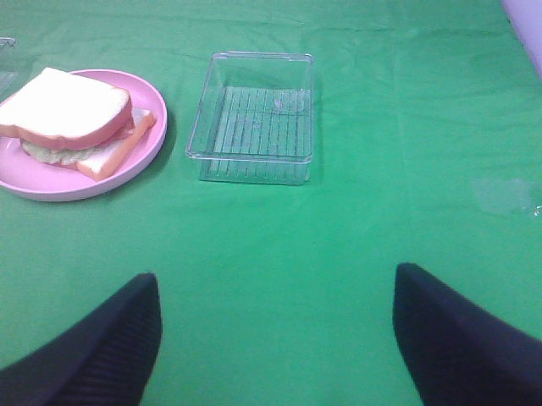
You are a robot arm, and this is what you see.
(1) Is the plate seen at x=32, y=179 left or right of the robot hand?
Solution: Left.
(2) State whether the sandwich appears left or right of the gripper.
Solution: Left.
(3) Is the gripper going to be short of the plate even after moving 83 centimetres in the direction it points? Yes or no?
Solution: No.
(4) What is the depth gap between the gripper fingertips and the sandwich, along the approach direction only? Roughly is fine. Say it as you would aloud.
Solution: Thirty-six centimetres.
